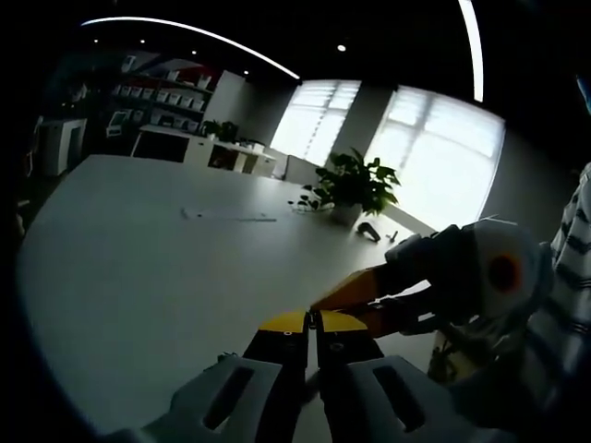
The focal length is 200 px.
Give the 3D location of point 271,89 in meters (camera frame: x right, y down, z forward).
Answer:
(-1.037, -3.691, 4.264)

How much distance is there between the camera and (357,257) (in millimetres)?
618

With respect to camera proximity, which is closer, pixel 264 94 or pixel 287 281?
pixel 287 281

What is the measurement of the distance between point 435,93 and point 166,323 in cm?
333.2

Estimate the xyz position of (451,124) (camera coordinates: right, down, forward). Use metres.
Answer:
(1.880, -1.356, 1.833)

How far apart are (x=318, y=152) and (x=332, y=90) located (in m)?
1.347

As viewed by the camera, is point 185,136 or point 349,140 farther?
point 349,140

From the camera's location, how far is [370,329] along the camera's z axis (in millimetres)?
117

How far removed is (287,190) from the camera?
1.134m

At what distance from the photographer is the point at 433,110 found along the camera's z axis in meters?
1.967

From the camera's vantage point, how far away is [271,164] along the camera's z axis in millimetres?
3197

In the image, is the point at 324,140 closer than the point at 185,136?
No

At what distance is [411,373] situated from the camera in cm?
4.6

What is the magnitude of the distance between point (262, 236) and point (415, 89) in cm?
313.1

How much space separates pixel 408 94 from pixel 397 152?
1024mm

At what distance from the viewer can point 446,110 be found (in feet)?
6.047

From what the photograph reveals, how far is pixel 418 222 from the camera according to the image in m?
2.183
